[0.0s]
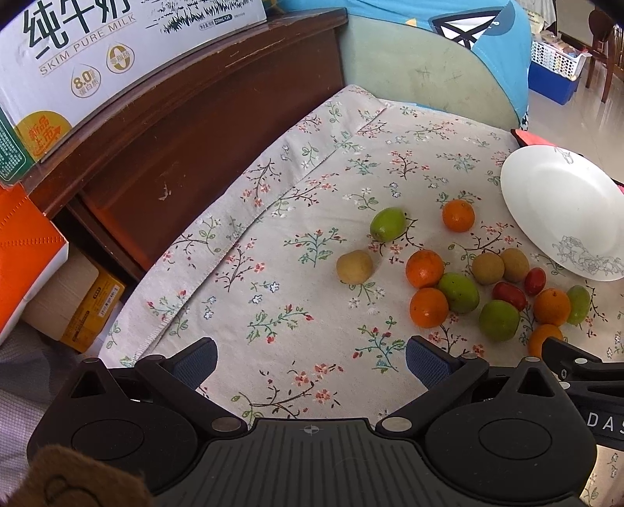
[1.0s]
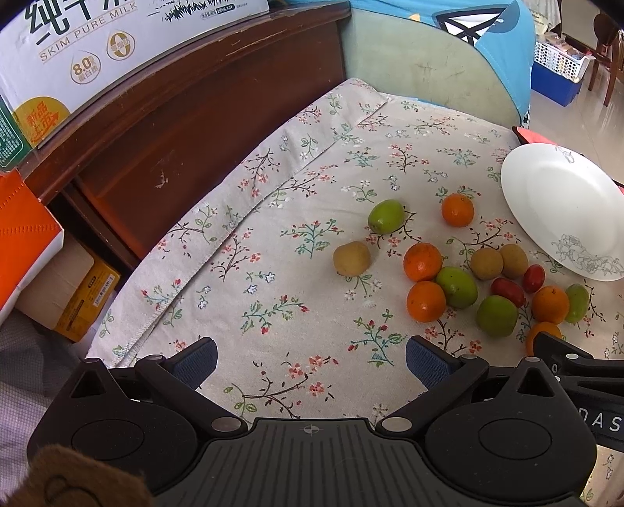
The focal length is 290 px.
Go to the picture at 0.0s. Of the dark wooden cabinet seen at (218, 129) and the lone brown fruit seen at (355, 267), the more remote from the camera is the dark wooden cabinet.
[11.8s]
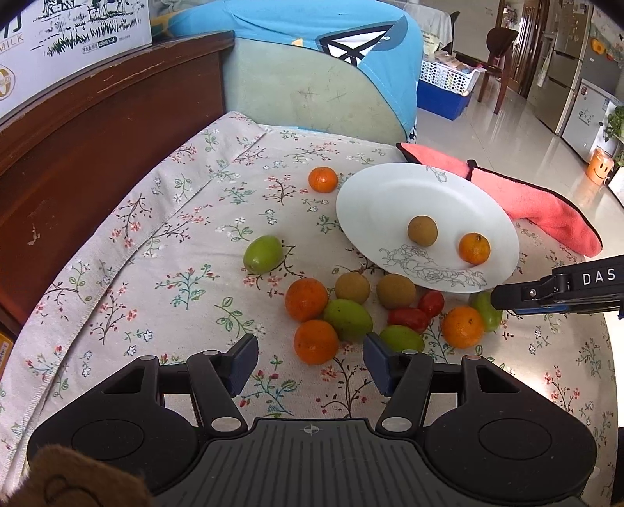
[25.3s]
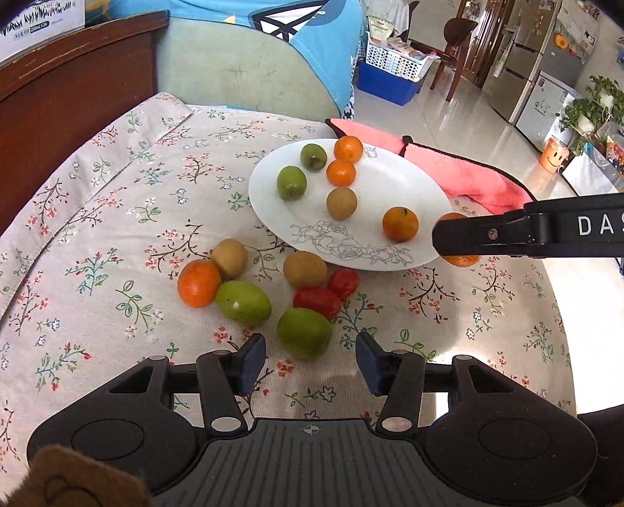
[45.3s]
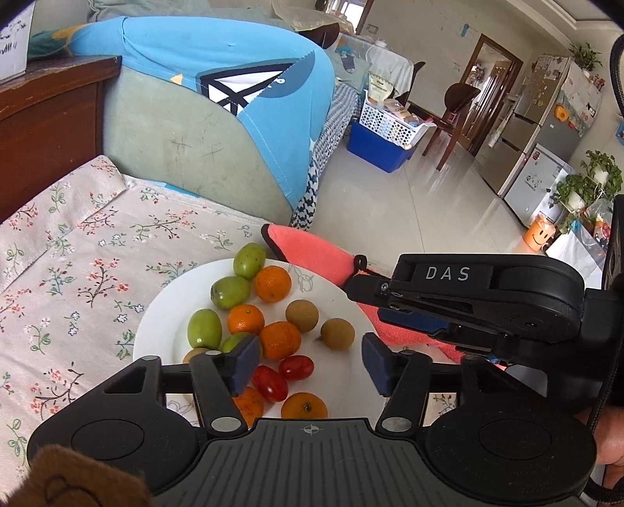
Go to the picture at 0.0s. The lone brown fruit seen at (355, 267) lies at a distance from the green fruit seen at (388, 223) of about 2.1 in.
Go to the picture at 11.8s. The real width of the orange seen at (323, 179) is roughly 1.3 in.
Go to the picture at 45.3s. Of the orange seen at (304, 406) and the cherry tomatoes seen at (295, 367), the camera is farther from the cherry tomatoes.
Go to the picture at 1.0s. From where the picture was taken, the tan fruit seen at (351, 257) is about 8.8 in away.
